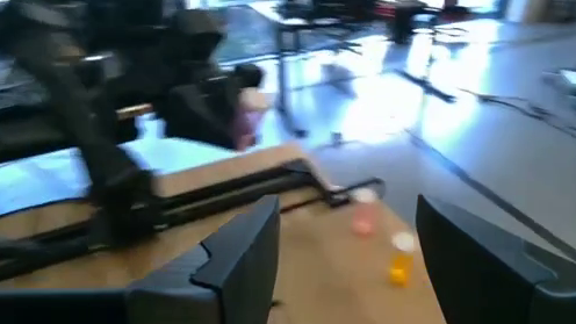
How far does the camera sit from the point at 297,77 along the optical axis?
11.478ft

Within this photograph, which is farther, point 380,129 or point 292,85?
point 292,85

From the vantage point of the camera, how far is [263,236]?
0.273 feet

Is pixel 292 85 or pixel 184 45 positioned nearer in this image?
pixel 184 45

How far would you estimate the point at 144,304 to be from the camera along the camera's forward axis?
0.039m

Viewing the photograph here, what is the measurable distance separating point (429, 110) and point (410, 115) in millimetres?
181

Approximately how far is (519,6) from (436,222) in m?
5.408

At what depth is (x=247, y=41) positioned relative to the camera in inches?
147.99

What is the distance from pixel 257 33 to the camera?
12.260 ft

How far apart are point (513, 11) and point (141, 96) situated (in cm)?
526.8

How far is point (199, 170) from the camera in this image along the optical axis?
2.903 feet

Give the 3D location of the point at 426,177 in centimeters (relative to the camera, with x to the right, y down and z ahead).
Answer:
(82.8, 9.0, 218.5)

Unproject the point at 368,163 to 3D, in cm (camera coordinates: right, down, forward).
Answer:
(51.1, 0.6, 233.8)

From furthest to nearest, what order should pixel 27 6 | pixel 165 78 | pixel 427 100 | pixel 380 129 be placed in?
pixel 427 100
pixel 380 129
pixel 27 6
pixel 165 78

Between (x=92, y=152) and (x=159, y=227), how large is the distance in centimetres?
18.0

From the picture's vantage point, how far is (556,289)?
0.179 ft

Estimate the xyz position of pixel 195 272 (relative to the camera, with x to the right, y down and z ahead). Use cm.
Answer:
(-1.5, 1.8, 6.5)

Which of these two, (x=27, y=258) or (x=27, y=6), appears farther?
(x=27, y=258)

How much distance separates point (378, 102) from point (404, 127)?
0.425 m

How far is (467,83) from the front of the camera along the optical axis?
3200 millimetres

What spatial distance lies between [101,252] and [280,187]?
347 mm

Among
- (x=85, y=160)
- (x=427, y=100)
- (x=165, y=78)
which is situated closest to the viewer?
(x=165, y=78)

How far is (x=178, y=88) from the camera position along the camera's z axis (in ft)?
1.198
